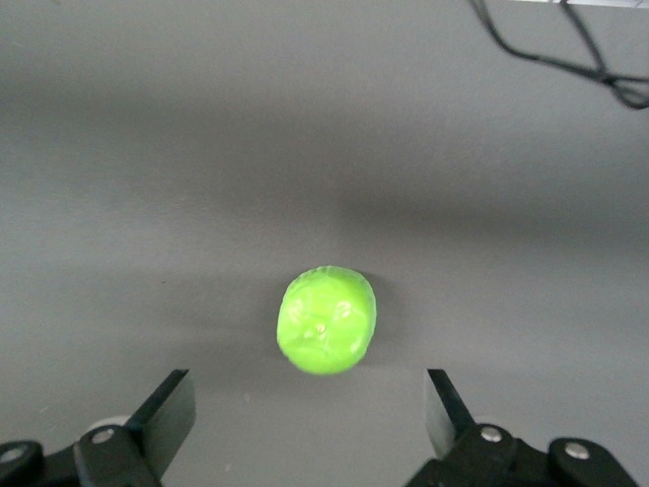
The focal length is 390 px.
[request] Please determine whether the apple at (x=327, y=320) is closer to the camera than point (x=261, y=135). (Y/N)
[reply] Y
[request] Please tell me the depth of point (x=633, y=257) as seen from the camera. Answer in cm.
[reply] about 30.5cm
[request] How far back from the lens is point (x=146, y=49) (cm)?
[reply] about 31.2cm
